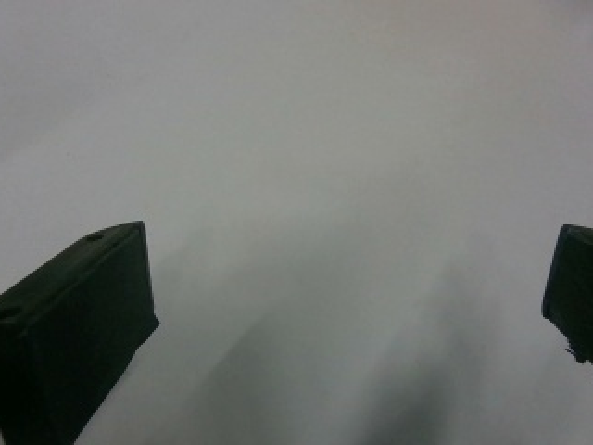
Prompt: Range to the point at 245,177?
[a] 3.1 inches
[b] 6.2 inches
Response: [b] 6.2 inches

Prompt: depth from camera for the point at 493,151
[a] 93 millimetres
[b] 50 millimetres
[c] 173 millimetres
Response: [c] 173 millimetres

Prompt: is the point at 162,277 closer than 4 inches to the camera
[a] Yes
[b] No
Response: [b] No

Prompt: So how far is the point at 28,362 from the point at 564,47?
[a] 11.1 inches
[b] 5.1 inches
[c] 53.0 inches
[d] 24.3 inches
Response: [a] 11.1 inches

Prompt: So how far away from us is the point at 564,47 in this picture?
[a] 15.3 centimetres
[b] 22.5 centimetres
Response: [b] 22.5 centimetres

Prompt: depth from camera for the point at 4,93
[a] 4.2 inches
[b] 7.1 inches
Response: [b] 7.1 inches

